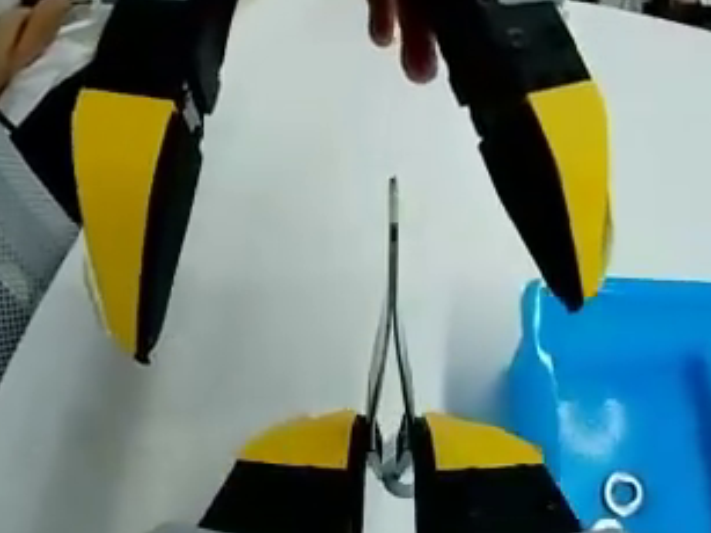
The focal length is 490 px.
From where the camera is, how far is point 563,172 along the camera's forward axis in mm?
93

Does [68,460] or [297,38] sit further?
[297,38]

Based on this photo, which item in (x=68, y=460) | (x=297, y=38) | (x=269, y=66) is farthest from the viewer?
(x=297, y=38)

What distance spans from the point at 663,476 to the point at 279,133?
0.307 meters

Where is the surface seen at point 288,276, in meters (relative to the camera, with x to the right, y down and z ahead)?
(-0.034, 0.006, 0.246)

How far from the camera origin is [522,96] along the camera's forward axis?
9.2cm

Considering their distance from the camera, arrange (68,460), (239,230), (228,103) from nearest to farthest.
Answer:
(68,460) → (239,230) → (228,103)

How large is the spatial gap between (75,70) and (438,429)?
857 millimetres

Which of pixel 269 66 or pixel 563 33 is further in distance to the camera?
pixel 269 66

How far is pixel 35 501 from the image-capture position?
160mm

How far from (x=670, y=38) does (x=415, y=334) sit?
22.68 inches

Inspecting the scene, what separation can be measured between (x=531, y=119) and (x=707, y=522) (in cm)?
18.9

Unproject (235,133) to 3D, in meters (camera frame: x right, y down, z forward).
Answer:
(-0.086, -0.091, 0.328)

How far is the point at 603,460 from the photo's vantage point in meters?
0.174

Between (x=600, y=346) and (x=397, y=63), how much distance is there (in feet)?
1.006

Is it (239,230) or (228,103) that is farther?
(228,103)

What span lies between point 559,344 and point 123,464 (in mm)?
190

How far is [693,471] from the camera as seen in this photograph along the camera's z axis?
0.537 feet

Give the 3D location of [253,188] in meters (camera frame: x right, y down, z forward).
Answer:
(-0.062, -0.046, 0.289)

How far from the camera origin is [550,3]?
9.6 centimetres

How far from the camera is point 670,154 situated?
32.0 centimetres

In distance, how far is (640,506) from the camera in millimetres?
158

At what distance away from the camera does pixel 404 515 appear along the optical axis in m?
0.169
